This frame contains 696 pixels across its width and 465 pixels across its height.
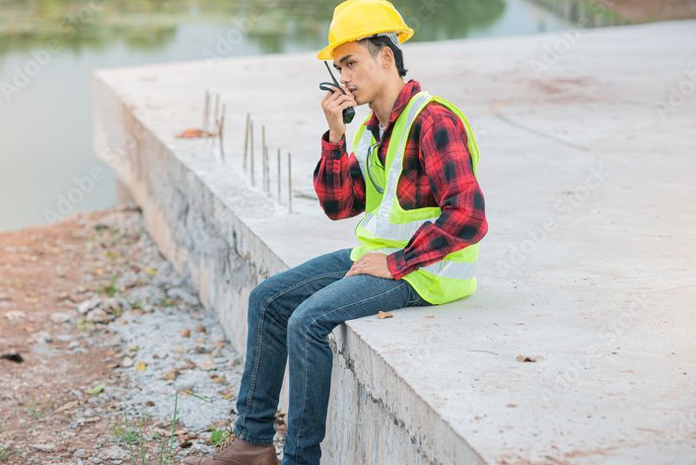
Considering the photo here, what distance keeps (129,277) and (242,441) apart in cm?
337

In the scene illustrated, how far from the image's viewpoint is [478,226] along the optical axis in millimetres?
3132

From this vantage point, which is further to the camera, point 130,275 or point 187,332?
point 130,275

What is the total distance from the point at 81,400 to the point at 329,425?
1679 millimetres

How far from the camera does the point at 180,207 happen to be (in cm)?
624

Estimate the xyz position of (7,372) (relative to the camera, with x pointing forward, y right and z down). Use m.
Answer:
(5.23, -1.80, 0.74)

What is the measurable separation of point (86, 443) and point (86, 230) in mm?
3988

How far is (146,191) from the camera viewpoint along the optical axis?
737cm

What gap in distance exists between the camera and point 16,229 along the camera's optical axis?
8.83m

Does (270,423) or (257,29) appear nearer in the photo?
(270,423)

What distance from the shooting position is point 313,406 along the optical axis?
3.19 metres

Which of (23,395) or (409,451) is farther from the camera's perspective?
(23,395)

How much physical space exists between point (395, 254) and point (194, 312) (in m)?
2.80

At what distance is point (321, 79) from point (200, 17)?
12.6 metres

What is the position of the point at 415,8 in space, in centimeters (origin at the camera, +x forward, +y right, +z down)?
(2264, 153, -509)

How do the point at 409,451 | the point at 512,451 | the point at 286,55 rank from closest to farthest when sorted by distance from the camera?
the point at 512,451 < the point at 409,451 < the point at 286,55

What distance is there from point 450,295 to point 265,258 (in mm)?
1200

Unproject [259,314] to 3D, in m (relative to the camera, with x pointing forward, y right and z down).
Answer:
(3.45, -0.31, 0.28)

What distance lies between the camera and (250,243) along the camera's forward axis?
15.4ft

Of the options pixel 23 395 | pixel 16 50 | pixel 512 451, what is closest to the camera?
pixel 512 451

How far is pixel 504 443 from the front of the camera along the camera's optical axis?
2.60 meters

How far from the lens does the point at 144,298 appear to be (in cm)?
622

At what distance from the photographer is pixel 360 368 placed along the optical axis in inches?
131
